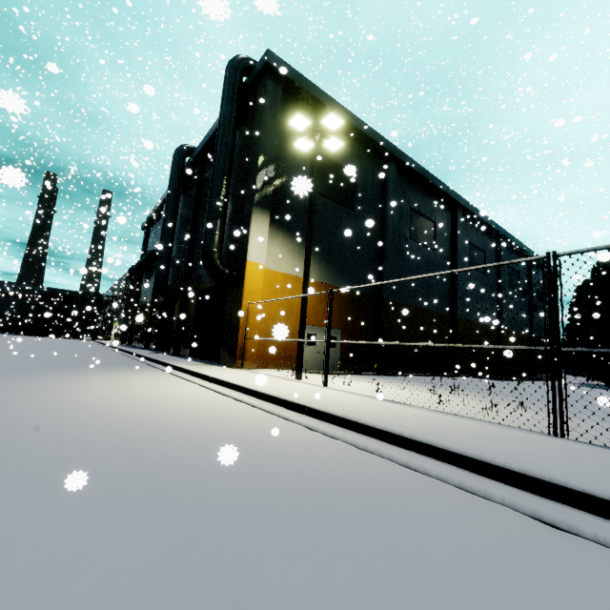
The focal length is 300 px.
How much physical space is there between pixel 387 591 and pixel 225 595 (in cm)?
90

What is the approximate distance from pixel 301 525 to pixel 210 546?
677 millimetres

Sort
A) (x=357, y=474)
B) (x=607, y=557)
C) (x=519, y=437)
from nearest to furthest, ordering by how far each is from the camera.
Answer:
(x=607, y=557) → (x=357, y=474) → (x=519, y=437)

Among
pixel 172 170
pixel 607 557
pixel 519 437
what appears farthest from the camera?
pixel 172 170

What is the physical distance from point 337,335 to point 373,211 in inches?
358

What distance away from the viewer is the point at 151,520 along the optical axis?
7.24 feet

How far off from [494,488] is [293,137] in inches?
712

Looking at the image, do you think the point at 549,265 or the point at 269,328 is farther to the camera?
the point at 269,328

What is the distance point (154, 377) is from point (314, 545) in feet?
32.2

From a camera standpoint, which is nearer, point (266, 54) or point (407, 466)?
point (407, 466)

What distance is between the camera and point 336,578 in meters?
1.78

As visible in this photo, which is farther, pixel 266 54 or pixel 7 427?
pixel 266 54

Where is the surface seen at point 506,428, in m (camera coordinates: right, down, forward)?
(3.42, 2.09, 5.18)

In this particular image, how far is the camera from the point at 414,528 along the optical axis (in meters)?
2.38

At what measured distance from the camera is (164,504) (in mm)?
2426

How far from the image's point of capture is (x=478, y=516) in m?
2.63

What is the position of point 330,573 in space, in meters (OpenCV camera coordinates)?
(0.15, 1.60, 1.82)

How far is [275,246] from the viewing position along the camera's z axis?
1584 cm

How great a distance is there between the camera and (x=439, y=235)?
86.6ft

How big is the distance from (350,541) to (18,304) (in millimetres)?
91207

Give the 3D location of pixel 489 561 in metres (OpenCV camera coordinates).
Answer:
(1.23, 1.72, 2.04)

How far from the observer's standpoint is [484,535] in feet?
7.77

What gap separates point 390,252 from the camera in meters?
21.0
